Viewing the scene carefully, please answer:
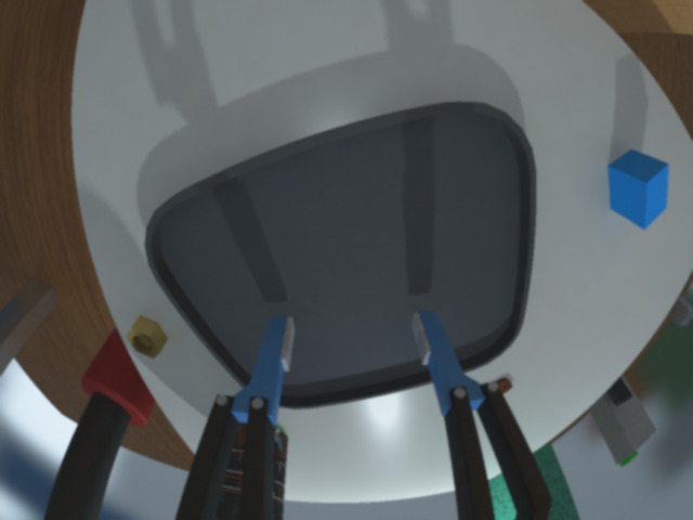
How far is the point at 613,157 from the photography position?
0.102m

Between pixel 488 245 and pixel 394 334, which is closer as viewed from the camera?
pixel 488 245

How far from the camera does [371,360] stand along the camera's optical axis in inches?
6.54

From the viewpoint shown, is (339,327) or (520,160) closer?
(520,160)

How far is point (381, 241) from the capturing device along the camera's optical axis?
0.404ft

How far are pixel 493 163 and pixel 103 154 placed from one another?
190mm

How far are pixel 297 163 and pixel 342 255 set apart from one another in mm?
46

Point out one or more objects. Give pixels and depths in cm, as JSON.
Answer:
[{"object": "nut", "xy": [151, 334], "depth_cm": 14.0}, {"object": "cube", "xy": [636, 187], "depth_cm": 8.7}, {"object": "tray", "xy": [358, 249], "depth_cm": 12.5}]

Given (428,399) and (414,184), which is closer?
(414,184)

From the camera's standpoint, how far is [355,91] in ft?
0.303

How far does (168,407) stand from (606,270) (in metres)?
0.421

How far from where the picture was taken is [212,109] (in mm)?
92

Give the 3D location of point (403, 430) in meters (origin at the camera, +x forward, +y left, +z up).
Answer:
(0.236, -0.058, -0.173)

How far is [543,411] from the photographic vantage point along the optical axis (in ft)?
0.878

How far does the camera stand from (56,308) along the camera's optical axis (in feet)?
3.630

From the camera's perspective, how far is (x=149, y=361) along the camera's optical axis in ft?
0.564

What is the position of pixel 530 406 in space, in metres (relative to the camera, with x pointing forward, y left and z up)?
(0.249, -0.225, -0.180)

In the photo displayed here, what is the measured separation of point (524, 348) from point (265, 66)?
0.810 feet
